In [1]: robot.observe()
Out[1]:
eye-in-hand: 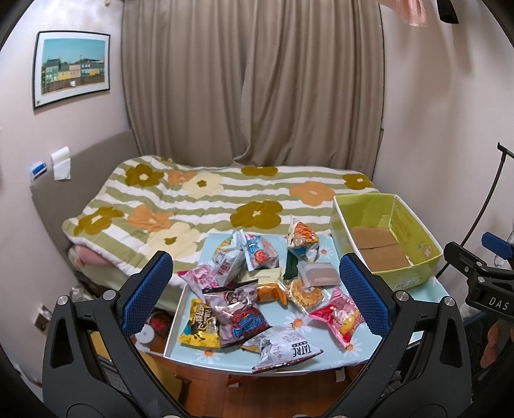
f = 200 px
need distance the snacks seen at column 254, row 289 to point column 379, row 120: Roughly 154.6 centimetres
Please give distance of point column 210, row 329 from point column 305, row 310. Roughly 19.8 centimetres
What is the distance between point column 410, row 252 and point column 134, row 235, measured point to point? Roughly 109.1 centimetres
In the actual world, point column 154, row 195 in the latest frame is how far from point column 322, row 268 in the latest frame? Roughly 106.0 centimetres
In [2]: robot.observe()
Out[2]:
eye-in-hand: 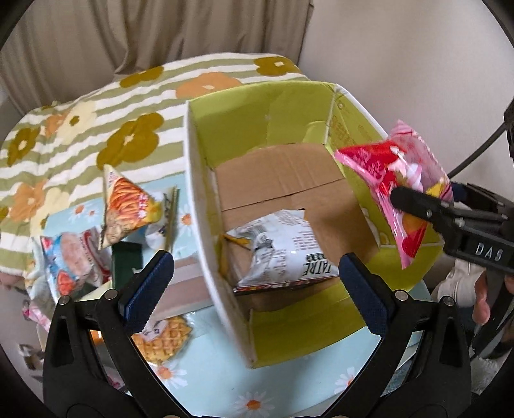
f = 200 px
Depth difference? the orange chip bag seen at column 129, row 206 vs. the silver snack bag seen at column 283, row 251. Roughly 3.3 centimetres
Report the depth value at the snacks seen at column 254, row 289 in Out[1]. Roughly 36.4 centimetres
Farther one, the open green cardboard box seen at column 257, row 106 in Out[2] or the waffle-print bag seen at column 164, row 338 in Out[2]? The open green cardboard box
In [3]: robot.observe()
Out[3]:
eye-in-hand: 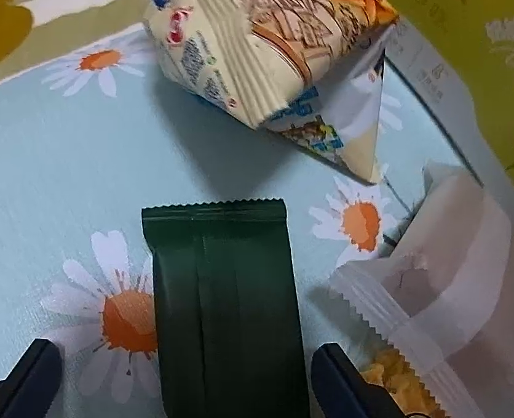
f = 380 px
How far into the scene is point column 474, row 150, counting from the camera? Roughly 18.1 centimetres
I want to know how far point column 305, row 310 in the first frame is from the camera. Roughly 35.8 centimetres
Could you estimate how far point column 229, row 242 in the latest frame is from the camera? Roughly 12.4 centimetres
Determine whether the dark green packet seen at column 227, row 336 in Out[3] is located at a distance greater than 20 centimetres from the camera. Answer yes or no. No
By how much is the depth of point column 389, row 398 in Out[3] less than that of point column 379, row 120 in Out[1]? 117.6 centimetres
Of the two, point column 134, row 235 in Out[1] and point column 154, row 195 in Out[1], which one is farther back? Point column 154, row 195 in Out[1]
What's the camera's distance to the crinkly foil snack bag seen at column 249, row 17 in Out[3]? Roughly 8.3 centimetres
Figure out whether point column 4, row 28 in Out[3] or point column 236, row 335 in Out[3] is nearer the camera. Point column 236, row 335 in Out[3]
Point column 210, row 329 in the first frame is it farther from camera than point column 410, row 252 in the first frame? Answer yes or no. No
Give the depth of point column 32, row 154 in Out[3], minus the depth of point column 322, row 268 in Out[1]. -31.3 centimetres
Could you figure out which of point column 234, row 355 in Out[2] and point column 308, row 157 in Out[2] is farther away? Point column 308, row 157 in Out[2]
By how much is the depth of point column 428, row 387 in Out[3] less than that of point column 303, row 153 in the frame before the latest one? 25.8 centimetres
